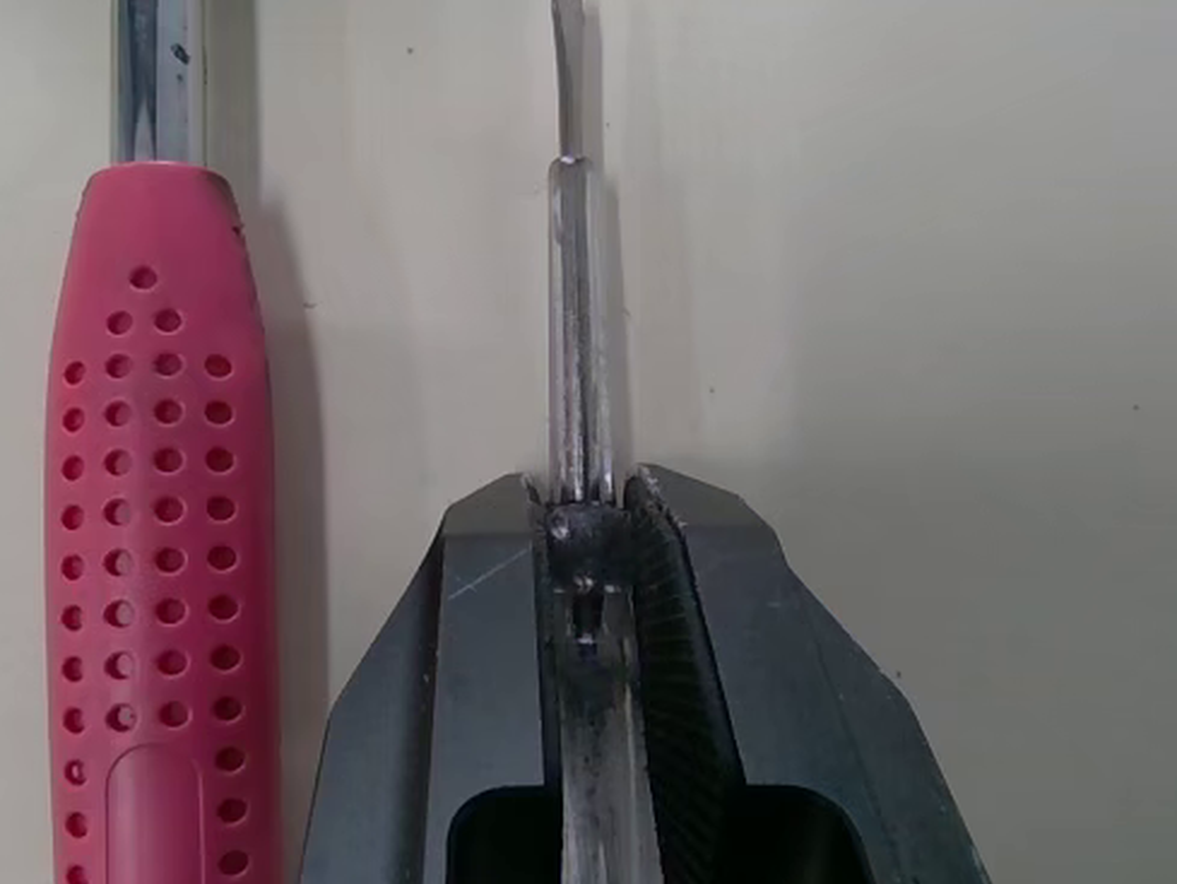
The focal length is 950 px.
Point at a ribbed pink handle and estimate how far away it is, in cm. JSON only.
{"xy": [162, 600], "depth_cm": 8.9}
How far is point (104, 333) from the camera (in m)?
0.091
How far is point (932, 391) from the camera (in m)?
0.100
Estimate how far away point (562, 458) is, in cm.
9.9
